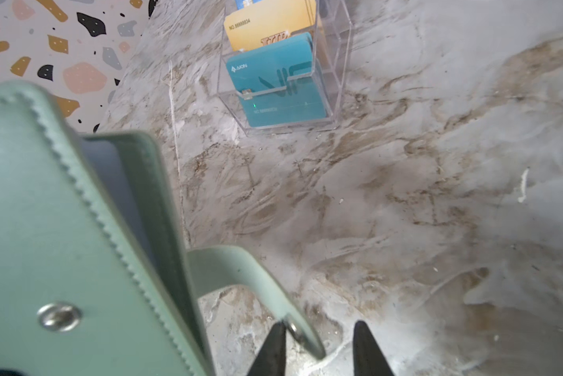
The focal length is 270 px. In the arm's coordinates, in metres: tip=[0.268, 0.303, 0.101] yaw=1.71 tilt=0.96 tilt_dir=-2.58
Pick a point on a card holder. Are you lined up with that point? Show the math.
Card holder: pixel (49, 258)
Going straight down, the gripper lands at: (385, 319)
Error right in the image ≈ -0.036 m
Error up in the image ≈ 0.021 m
Image right, in the arm's axes = (cos(yaw), sin(yaw)) = (cos(1.71), sin(1.71)) = (-0.139, 0.990)
Image up, in the arm's axes = (-sin(yaw), cos(yaw)) = (-0.990, -0.139)
Move = error right * image right + error up * image up = -0.036 * (-0.139, 0.990) + 0.021 * (-0.990, -0.139) = (-0.016, -0.039) m
New position = tip + move = (0.268, 0.303) + (-0.016, -0.039) = (0.252, 0.264) m
Length of the move = sqrt((-0.016)^2 + (-0.039)^2) = 0.042 m
Lined up (within 0.02 m)? 0.042 >= 0.02, so no
